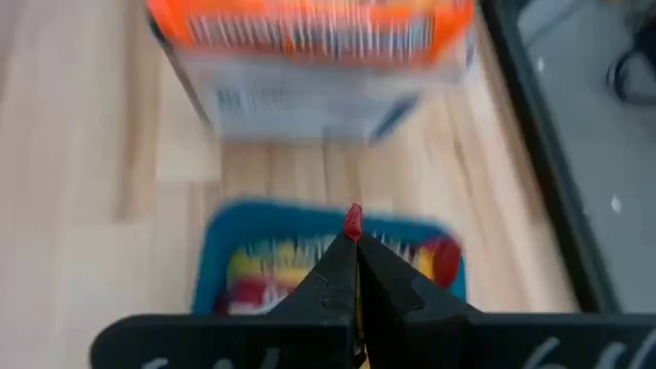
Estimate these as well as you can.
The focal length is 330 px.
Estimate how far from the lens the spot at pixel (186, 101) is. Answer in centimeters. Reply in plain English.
The spot at pixel (186, 101) lies at roughly 24.2 centimeters from the camera.

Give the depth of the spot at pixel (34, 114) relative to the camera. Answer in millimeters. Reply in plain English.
The depth of the spot at pixel (34, 114) is 216 millimeters.

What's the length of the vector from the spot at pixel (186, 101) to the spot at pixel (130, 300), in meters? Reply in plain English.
Straight-line distance, the spot at pixel (186, 101) to the spot at pixel (130, 300): 0.138 meters.

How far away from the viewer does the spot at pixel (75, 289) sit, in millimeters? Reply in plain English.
The spot at pixel (75, 289) appears at a camera distance of 188 millimeters.

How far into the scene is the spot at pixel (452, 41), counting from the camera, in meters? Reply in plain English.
The spot at pixel (452, 41) has a depth from the camera of 0.158 meters.

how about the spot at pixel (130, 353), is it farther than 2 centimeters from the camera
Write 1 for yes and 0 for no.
1

